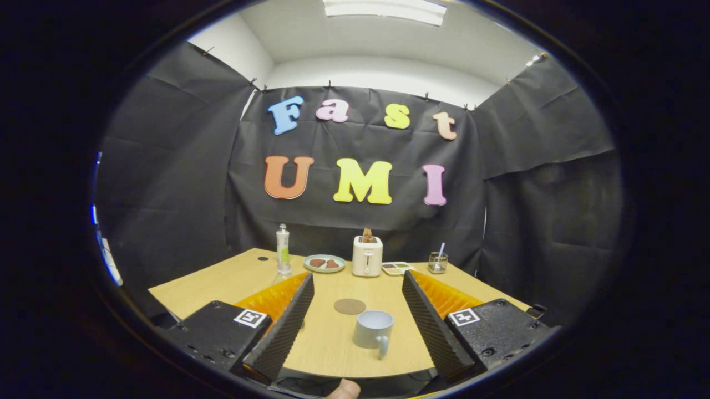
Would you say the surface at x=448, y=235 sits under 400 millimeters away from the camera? no
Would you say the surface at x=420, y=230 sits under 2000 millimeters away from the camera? yes
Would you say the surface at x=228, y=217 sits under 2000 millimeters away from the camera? yes
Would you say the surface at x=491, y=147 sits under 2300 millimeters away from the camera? yes
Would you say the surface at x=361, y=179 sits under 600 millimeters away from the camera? no
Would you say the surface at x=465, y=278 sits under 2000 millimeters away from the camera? yes
